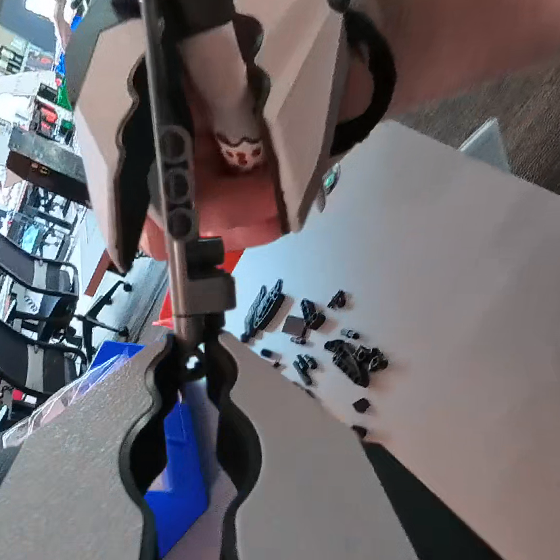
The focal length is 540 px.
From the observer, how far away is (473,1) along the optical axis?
28.8 cm

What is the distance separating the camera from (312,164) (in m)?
0.14

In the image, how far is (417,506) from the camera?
3.20 inches

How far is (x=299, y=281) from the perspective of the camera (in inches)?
19.73

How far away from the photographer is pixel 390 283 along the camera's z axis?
404mm

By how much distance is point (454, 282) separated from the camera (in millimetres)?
357

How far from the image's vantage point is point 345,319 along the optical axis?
0.43m

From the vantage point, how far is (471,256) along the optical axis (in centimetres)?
35.6

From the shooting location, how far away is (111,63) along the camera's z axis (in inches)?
7.22
